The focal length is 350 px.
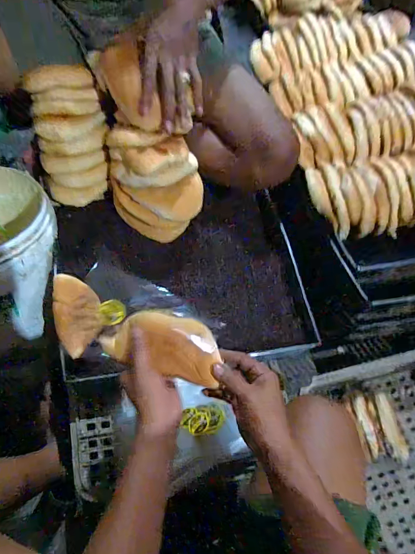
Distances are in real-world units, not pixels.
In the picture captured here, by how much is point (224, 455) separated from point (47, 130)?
640 millimetres

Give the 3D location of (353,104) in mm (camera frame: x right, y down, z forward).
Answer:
(328, -385, 1045)

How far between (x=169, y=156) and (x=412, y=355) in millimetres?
753

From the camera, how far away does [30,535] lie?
49.7cm

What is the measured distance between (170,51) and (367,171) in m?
0.54

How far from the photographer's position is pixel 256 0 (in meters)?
1.63

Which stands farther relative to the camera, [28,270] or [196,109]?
[196,109]

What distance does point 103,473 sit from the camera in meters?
0.53

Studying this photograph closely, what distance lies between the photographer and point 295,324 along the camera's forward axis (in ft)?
2.37

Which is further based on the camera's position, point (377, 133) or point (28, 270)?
point (377, 133)

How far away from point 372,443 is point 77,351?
0.66 m

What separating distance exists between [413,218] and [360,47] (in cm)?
52.8

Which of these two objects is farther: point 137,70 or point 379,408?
point 379,408

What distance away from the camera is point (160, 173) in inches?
25.74

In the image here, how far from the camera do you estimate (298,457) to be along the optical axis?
1.260 feet

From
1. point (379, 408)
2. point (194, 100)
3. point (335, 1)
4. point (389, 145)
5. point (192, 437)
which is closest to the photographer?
point (192, 437)

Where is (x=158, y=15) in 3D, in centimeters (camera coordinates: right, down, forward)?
(-9.2, -37.7, 62.3)

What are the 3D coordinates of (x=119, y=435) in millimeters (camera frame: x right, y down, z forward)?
(-162, 290, 560)

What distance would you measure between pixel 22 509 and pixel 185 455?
0.33 m

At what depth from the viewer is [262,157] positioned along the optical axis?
74.0 centimetres

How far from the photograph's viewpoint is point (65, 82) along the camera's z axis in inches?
27.55

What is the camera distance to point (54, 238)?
653 mm

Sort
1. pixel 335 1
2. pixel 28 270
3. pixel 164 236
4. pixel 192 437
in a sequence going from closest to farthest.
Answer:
pixel 192 437 < pixel 28 270 < pixel 164 236 < pixel 335 1
